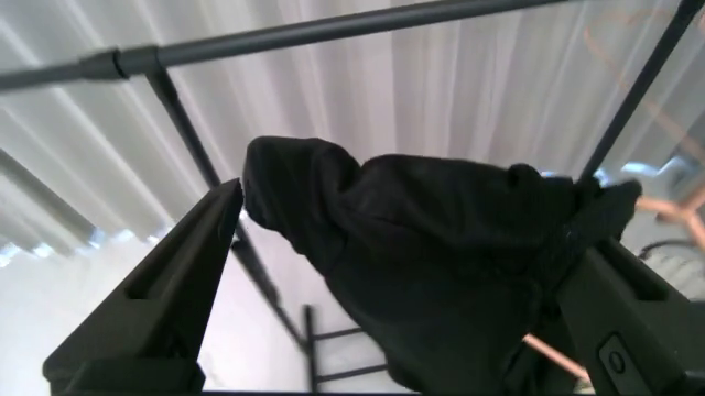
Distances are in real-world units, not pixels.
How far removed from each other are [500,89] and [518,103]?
0.328 ft

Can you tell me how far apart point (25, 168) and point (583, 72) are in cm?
192.2

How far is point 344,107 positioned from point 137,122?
0.661 meters

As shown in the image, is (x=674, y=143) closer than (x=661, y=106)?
No

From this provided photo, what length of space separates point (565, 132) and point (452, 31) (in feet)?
2.169

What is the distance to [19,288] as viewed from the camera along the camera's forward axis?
1535 mm

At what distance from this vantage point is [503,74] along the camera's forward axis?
112.1 centimetres

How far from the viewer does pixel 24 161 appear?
1200 millimetres

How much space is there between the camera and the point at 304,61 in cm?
102.7

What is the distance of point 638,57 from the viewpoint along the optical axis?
112.4 cm

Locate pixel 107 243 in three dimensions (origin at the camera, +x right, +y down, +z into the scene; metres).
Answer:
(-1.110, 0.199, 1.609)

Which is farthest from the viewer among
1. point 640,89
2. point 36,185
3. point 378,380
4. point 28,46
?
point 36,185

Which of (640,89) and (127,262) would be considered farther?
(127,262)

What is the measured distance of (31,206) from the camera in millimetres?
1378

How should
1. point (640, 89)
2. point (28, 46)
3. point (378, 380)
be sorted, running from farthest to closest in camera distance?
point (378, 380) → point (28, 46) → point (640, 89)

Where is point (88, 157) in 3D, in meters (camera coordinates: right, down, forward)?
(-0.899, -0.146, 1.208)

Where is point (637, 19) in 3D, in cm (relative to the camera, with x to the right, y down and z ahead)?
(84.6, -53.7, 104.3)

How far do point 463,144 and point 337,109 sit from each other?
1.629 feet

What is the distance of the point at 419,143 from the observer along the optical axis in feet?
4.358

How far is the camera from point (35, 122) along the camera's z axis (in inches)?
42.62

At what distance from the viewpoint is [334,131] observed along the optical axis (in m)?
1.220

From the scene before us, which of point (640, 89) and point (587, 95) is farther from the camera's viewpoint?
point (587, 95)

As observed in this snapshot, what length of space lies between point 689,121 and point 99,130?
6.960ft
